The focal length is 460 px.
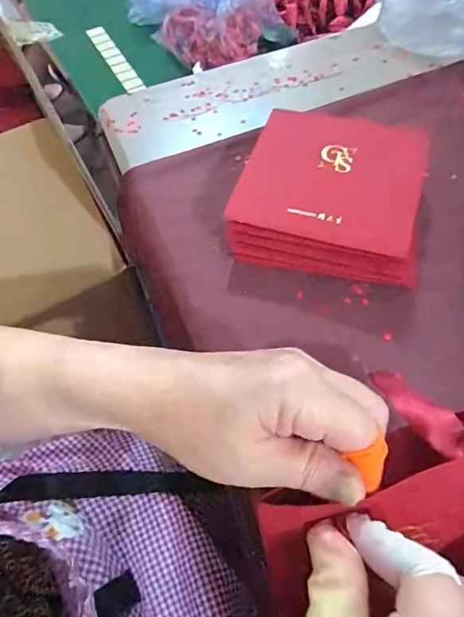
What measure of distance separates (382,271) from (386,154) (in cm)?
10.6

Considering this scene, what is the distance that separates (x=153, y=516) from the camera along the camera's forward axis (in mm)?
462

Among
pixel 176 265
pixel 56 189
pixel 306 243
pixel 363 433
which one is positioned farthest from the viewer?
pixel 56 189

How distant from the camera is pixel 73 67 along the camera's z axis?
3.575 ft

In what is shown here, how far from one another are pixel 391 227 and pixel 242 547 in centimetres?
33.7

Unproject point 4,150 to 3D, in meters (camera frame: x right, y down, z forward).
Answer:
(-0.237, -0.165, 0.476)

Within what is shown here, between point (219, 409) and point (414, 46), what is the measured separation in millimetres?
508

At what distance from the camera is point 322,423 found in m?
0.190

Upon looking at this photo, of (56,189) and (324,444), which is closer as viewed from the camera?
(324,444)

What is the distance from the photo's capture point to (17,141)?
474mm

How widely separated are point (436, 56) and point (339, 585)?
0.536 m

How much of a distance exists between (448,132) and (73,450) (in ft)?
1.657

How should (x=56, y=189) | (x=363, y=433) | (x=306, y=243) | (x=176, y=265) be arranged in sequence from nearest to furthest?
(x=363, y=433), (x=306, y=243), (x=176, y=265), (x=56, y=189)

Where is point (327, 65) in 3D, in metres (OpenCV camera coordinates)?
(0.107, -0.272, 0.518)

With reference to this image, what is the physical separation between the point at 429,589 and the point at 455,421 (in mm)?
84

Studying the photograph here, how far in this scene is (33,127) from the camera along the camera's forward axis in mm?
477

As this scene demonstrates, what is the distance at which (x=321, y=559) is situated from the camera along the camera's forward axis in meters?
0.192

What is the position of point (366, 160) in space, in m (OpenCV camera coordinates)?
(0.111, -0.122, 0.381)

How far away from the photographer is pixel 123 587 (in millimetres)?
375

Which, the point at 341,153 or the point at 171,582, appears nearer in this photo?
the point at 341,153

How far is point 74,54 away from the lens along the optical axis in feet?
3.548

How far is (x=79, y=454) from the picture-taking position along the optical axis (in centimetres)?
48.9
